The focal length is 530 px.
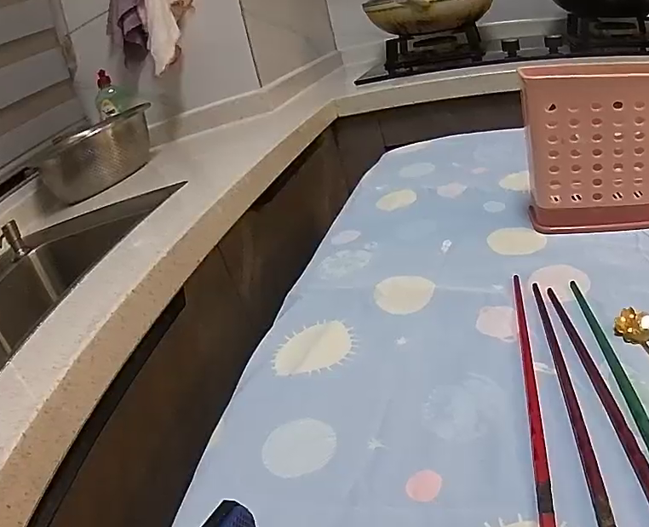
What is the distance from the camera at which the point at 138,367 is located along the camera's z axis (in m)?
0.45

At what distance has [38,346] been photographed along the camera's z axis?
0.42 m

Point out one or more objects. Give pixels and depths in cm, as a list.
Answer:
- pink perforated utensil holder (623, 160): 39.3 cm
- blue dotted cloth (380, 390): 33.1 cm
- metal bowl (94, 164): 91.4 cm

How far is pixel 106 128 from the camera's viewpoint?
2.973 ft

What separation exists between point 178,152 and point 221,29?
0.27 metres

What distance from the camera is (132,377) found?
1.420ft

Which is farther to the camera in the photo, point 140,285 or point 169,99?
point 169,99

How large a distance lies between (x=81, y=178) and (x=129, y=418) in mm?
639

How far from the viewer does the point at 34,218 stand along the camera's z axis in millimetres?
961

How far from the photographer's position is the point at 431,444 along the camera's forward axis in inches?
10.93

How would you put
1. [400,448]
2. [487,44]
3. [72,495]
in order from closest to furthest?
[400,448], [72,495], [487,44]

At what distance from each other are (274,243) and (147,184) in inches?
10.23

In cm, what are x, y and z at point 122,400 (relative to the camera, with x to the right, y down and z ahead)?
(-18.1, 10.9, 42.3)

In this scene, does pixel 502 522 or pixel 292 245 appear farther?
pixel 292 245

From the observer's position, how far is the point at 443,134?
996 mm

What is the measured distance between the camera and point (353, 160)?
107.2 cm

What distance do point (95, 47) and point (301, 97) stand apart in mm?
518

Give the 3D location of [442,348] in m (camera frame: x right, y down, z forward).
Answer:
(0.080, 0.058, 0.348)
